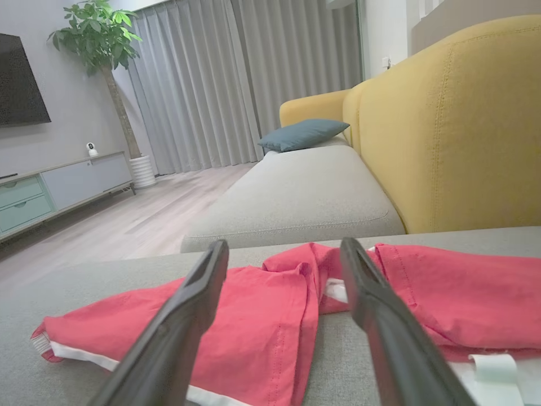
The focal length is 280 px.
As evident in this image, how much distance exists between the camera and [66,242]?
197.9cm

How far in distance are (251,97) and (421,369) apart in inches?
156.67

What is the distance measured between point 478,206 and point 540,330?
0.380 meters

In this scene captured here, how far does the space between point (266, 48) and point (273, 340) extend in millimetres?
3906

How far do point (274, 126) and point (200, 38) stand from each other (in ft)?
4.581

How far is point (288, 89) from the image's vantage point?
3669 mm

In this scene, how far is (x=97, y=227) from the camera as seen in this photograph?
7.231ft

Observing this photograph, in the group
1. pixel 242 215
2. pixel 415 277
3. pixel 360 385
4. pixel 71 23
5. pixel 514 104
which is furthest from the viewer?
pixel 71 23

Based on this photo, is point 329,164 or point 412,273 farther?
point 329,164

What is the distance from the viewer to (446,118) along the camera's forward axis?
0.472m

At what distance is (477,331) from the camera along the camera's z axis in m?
0.185

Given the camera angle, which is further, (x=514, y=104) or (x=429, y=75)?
(x=429, y=75)

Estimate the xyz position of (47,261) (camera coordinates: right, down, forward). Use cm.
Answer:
(-136.6, 35.6, 168.5)

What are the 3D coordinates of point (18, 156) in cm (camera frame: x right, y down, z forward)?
(-211.5, -39.1, 236.5)

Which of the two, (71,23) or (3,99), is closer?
(3,99)

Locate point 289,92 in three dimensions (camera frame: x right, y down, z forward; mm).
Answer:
(246, -1413, 3680)

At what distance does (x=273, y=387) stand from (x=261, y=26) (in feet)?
13.161

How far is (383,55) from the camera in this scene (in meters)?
2.235

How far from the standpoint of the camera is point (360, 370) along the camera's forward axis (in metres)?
0.207

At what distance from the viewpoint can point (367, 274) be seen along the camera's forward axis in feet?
0.282

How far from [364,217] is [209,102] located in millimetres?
3670

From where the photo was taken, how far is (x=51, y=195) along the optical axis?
2230mm

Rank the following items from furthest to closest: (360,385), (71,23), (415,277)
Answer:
(71,23)
(415,277)
(360,385)
